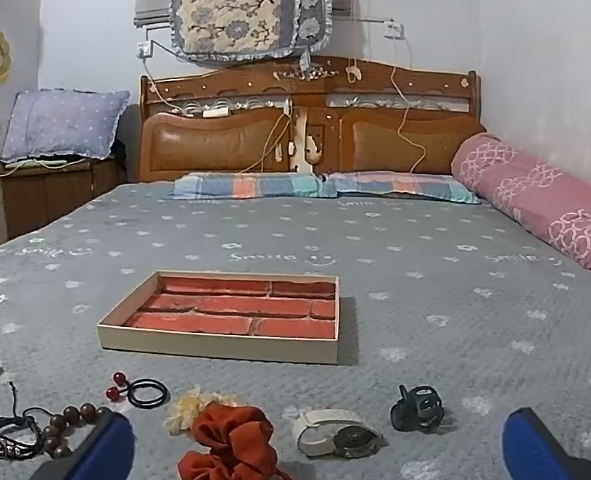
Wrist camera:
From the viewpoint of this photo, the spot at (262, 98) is 2229 mm away.
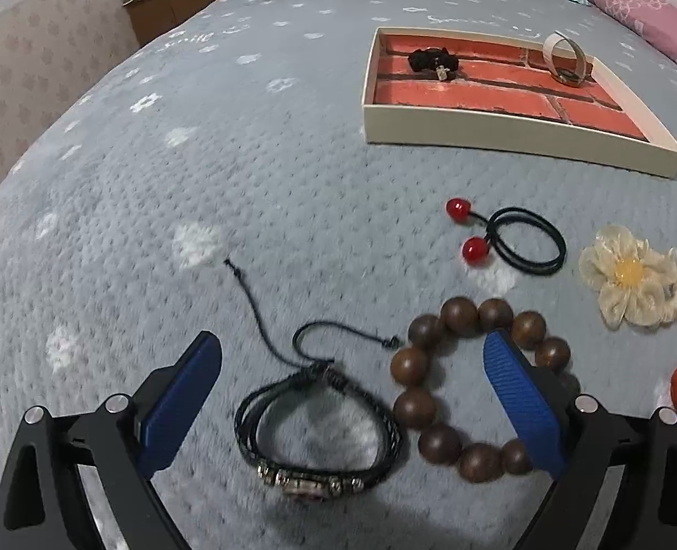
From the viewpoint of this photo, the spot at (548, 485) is 111 mm away.
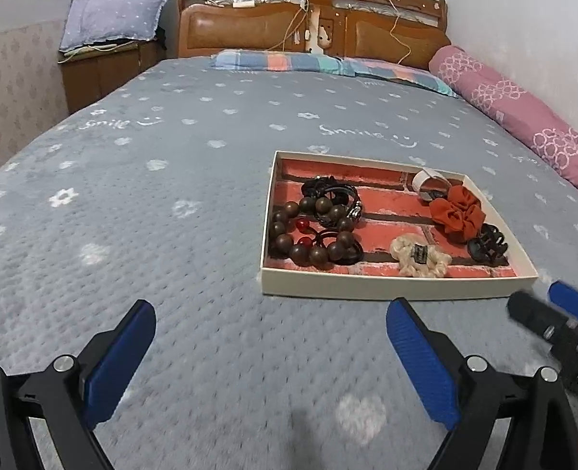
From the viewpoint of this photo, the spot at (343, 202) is 368 mm away.
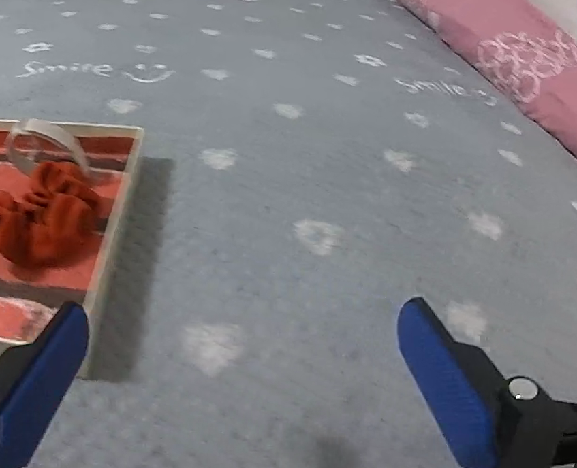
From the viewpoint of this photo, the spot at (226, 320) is 277 mm away.
